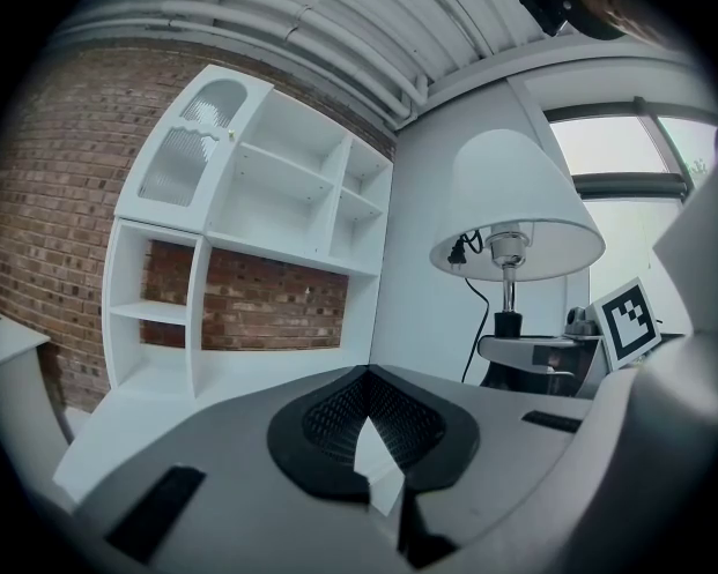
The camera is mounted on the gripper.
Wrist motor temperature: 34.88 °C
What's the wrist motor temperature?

34.88 °C

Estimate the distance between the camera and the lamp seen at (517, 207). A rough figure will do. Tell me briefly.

I'd estimate 0.10m.

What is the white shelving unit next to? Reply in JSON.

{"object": "white shelving unit", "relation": "next to", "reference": "brick wall"}

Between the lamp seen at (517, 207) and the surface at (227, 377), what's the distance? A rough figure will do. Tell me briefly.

Around 0.89m.

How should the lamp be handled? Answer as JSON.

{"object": "lamp", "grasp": "hold the narrow stem or base", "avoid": "squeezing the shade or pulling the cord", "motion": "slow and upright"}

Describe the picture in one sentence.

A fisheye view past a gripper shows a white shelving unit against a brick wall, a lamp with a white shade, and a window to the right.

